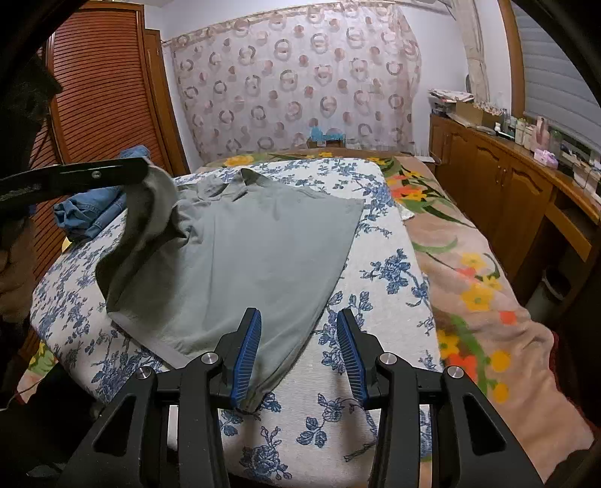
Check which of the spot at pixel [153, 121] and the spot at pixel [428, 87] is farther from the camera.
the spot at pixel [428, 87]
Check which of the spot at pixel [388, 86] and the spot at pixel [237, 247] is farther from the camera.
the spot at pixel [388, 86]
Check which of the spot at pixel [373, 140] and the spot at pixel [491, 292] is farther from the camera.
the spot at pixel [373, 140]
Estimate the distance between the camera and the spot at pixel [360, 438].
3.9 inches
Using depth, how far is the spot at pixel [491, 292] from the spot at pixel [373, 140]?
71.0 inches
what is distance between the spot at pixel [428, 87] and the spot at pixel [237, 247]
88.0 inches
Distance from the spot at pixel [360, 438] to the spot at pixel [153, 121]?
62.6 inches
